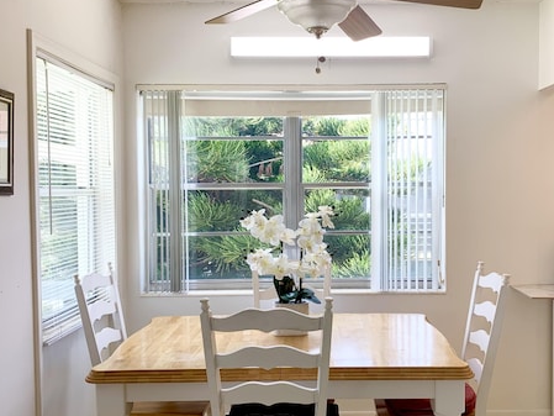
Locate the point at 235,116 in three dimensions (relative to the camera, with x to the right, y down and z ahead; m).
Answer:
(-0.26, -0.57, 3.66)

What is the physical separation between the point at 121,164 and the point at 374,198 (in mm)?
1537

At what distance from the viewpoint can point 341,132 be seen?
3.71 m

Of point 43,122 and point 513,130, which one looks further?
point 513,130

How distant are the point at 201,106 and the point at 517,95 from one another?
1930mm

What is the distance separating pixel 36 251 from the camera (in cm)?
249

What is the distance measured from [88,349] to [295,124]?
5.96 ft

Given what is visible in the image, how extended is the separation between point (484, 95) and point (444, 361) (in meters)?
1.97

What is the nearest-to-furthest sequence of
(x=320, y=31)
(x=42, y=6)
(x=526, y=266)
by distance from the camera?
1. (x=320, y=31)
2. (x=42, y=6)
3. (x=526, y=266)

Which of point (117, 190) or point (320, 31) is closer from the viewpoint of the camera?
point (320, 31)

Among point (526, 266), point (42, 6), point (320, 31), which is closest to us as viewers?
point (320, 31)

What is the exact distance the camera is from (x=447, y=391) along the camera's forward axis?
206 centimetres

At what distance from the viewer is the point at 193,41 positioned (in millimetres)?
3591

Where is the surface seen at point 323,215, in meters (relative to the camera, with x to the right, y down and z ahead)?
(0.20, 0.03, 2.44)

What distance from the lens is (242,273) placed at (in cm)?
377

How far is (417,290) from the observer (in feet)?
11.5

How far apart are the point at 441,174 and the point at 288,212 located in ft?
3.24

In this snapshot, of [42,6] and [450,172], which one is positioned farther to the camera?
[450,172]

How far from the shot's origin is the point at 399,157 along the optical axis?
11.5 ft

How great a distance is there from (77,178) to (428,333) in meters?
1.89

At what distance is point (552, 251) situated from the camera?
3.46m

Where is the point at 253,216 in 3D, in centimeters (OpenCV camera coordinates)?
(-10, 4, 246)

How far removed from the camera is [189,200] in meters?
3.73
